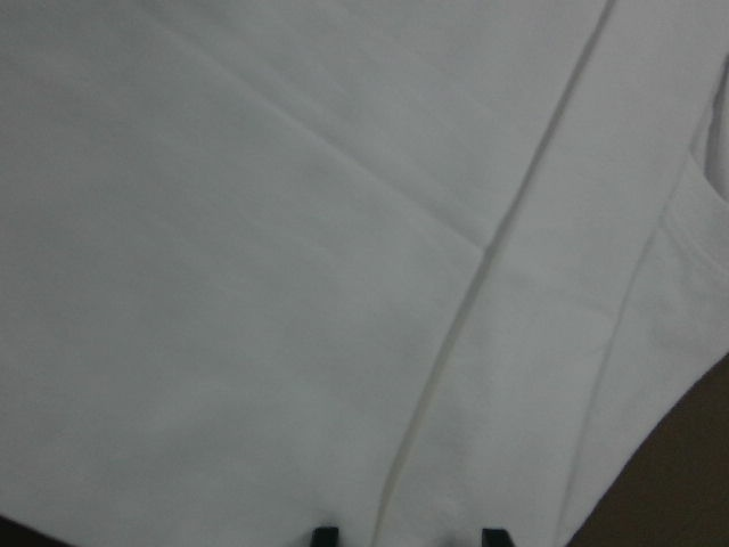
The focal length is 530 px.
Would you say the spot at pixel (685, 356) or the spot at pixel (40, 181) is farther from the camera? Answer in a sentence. The spot at pixel (685, 356) sits farther back.
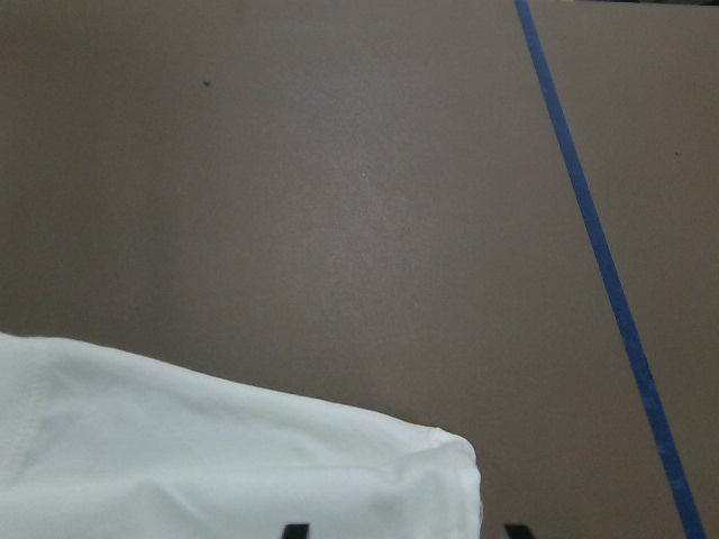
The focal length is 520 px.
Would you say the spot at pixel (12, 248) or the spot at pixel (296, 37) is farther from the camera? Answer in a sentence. The spot at pixel (296, 37) sits farther back.
